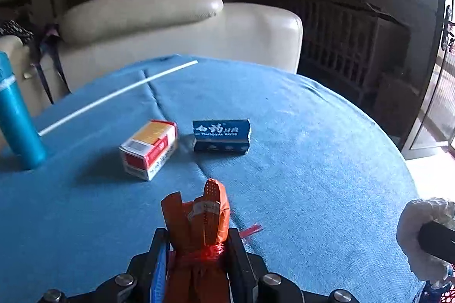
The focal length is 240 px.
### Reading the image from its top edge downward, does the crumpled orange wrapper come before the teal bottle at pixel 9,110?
no

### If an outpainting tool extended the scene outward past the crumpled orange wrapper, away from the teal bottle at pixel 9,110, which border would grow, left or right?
right

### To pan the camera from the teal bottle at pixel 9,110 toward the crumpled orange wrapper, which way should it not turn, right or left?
left

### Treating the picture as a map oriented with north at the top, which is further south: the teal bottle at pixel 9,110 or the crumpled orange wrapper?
the crumpled orange wrapper

